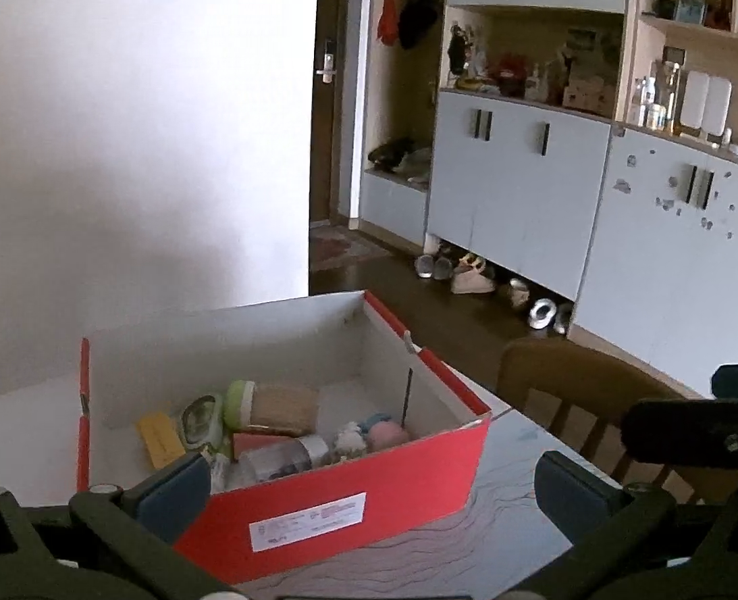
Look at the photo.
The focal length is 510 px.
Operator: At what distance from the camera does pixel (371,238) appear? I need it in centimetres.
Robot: That's 303.7 cm.
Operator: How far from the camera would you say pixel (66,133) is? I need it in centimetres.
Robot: About 88.8 cm.
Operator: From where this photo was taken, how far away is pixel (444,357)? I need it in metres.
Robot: Estimated at 1.946 m.
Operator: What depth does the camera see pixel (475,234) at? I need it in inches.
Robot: Somewhere near 94.5 in.
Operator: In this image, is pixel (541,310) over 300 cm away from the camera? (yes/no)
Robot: No
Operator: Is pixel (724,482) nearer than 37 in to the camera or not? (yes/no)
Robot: Yes
